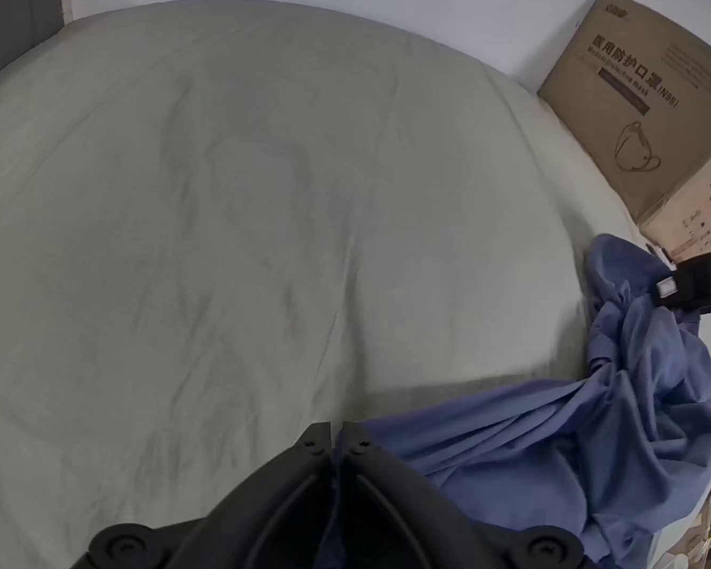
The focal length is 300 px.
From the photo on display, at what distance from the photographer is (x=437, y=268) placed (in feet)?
0.63

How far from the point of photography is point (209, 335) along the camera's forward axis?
0.425ft

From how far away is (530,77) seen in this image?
29.11 inches

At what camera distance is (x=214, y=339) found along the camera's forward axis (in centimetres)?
12.9

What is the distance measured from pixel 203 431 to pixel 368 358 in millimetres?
85

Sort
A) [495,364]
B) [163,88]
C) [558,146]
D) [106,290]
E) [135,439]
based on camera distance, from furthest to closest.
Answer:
[558,146] → [163,88] → [495,364] → [106,290] → [135,439]

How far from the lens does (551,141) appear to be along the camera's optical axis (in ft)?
1.55

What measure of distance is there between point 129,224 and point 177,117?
0.12 m

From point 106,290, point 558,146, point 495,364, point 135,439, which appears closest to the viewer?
point 135,439

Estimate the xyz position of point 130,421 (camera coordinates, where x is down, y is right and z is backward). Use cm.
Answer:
(5.9, -9.8, -9.9)

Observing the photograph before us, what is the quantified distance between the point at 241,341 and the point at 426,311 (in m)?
0.10

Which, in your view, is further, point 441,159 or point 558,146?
point 558,146

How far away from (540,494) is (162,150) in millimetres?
342

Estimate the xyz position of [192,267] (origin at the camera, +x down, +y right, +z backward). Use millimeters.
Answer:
(-9, -85, -143)

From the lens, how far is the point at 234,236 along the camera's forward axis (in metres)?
0.16

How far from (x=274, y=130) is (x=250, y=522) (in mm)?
247

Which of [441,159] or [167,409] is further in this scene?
[441,159]

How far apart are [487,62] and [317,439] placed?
1.05 m

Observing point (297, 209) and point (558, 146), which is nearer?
point (297, 209)

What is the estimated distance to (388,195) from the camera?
21.4 cm

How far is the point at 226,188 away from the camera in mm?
175

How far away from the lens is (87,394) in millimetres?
96

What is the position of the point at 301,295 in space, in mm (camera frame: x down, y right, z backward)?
(6, -28, -154)
